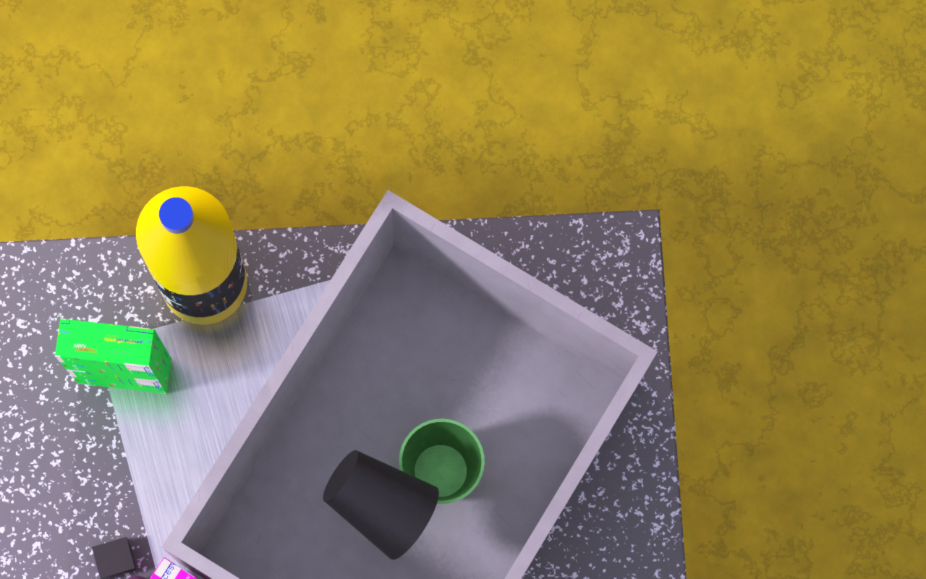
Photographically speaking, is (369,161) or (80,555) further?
(369,161)

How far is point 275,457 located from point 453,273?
0.257 m

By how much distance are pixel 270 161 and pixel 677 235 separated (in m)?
0.562

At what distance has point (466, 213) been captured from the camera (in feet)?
10.850

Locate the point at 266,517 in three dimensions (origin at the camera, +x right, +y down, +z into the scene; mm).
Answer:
(-196, 227, 2431)

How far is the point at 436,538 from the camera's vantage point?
2.431m

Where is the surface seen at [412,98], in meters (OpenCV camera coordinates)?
(-0.069, -0.262, 3.337)

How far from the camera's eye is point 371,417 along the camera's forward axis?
96.57 inches

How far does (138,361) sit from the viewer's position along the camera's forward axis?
2.292m

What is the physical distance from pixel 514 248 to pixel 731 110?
930 millimetres

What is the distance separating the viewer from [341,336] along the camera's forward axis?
8.098 ft

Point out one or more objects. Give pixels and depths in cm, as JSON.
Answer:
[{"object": "block", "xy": [114, 558], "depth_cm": 240.1}, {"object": "bottle", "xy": [192, 254], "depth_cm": 221.9}]

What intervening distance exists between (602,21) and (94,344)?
4.170 feet

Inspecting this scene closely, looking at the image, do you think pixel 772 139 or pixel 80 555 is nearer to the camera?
pixel 80 555

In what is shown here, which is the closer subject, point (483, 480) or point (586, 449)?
point (586, 449)

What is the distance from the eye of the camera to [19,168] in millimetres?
3305

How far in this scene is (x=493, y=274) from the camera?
233.8 centimetres

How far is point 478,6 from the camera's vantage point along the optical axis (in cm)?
336.4
